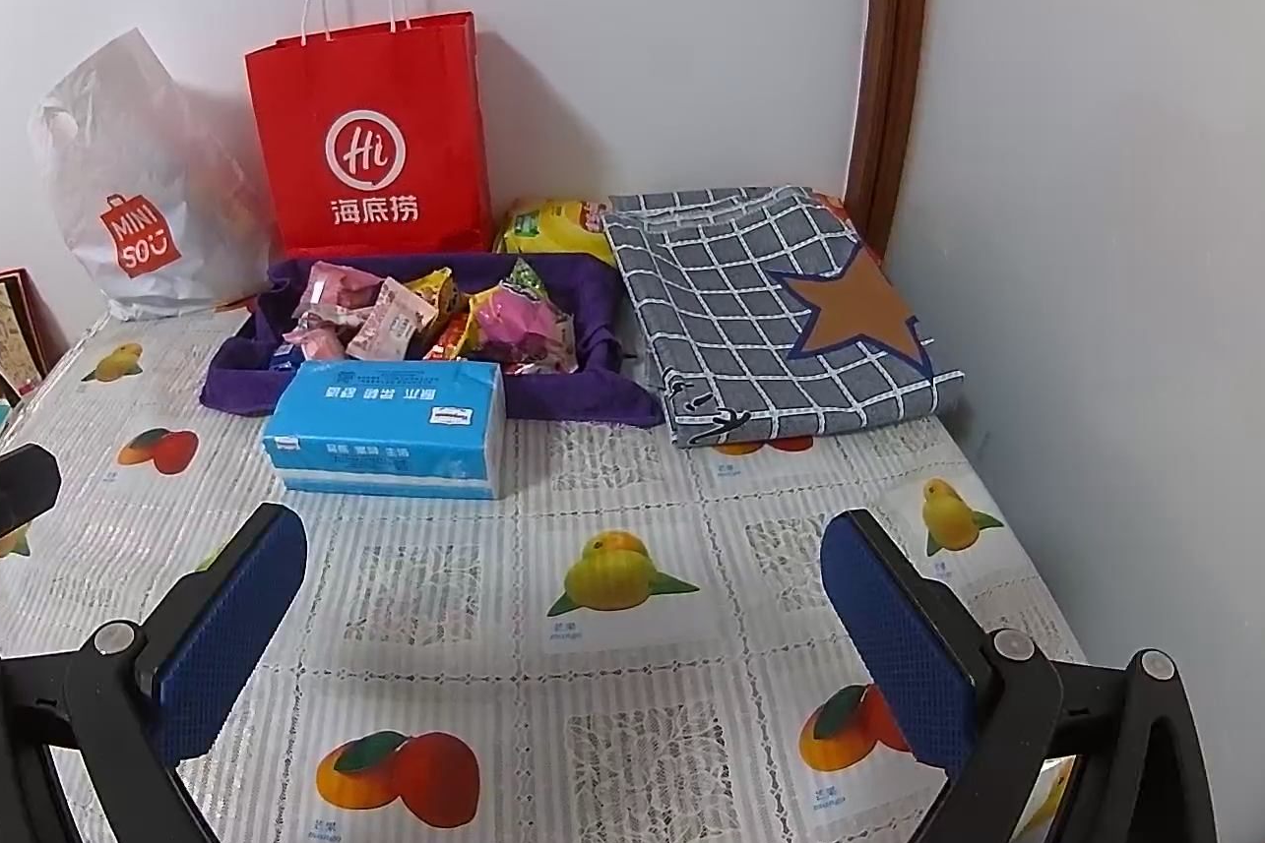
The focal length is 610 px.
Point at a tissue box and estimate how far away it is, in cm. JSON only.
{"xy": [417, 429], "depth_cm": 36.9}
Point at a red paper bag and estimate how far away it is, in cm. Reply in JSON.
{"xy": [368, 118], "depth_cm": 53.8}
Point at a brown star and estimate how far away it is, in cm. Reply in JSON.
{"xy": [850, 304], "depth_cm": 52.1}
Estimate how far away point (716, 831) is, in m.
0.209
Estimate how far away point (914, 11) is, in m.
0.530
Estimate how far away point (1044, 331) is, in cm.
42.0
